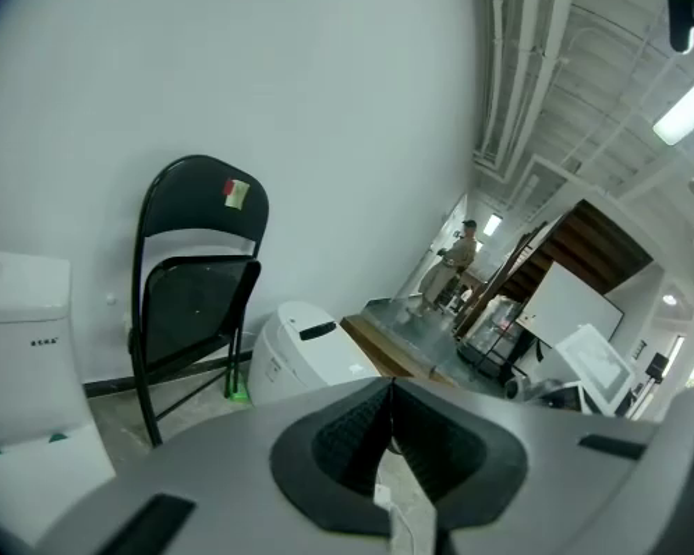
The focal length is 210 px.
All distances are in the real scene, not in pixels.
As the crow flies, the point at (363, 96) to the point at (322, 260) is 0.867 meters.
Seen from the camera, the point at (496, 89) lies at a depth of 1.037 meters.
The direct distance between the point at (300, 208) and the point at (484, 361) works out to 2.895 meters.
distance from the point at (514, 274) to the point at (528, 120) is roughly 2.572 meters
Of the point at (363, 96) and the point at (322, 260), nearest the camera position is the point at (363, 96).
